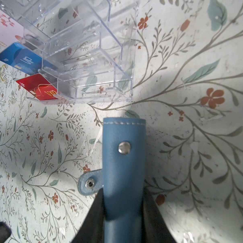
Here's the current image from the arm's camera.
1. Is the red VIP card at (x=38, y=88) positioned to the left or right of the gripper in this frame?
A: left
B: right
A
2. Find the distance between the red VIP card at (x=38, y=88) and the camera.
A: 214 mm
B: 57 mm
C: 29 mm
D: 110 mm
A
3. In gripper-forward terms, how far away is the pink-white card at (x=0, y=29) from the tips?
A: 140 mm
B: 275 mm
A
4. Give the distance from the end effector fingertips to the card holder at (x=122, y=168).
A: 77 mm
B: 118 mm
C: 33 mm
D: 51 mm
C
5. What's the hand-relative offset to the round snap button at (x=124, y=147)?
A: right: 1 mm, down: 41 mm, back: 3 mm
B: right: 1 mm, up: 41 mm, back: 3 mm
B
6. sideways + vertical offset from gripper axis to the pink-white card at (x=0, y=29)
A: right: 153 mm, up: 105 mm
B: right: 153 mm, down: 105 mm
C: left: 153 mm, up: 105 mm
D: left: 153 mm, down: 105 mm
C
